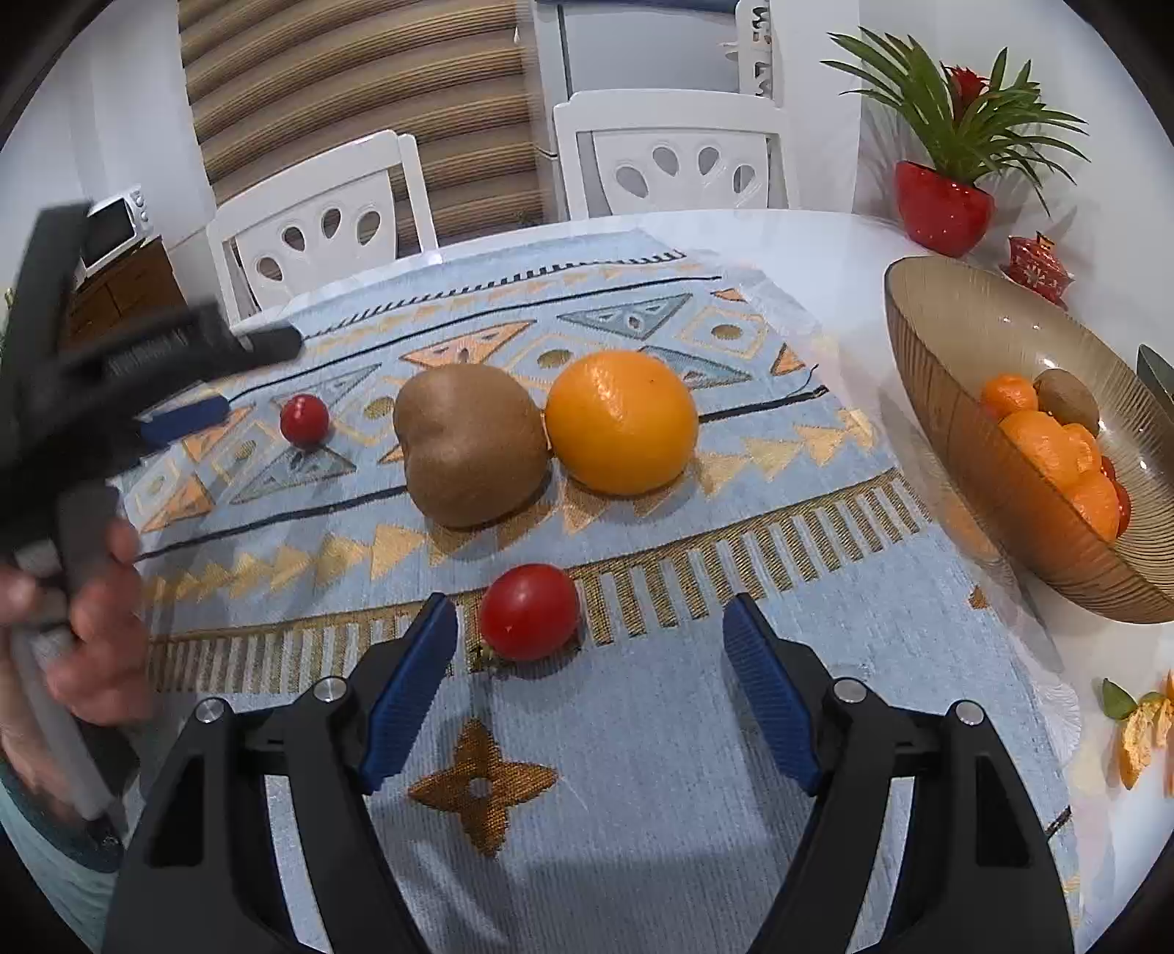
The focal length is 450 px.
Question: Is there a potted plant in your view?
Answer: Yes, there is a green plant in a red pot at the back right of the table.

Question: How much jaw opening does the orange at (622, 421) require? In cm, please. Number only.
Answer: 5.4

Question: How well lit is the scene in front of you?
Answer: Brightly lit indoors

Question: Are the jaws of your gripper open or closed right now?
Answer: Open

